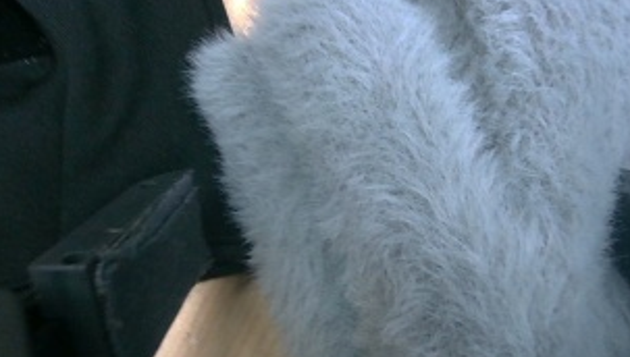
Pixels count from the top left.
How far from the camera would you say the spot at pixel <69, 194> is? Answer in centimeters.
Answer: 9.1
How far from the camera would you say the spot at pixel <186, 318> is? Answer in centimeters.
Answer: 10.7
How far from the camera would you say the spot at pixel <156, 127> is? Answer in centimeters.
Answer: 9.8
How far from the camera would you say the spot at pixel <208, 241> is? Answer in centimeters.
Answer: 9.8
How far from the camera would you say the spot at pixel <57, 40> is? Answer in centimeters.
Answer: 10.9
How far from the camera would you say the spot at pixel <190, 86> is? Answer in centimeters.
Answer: 10.2
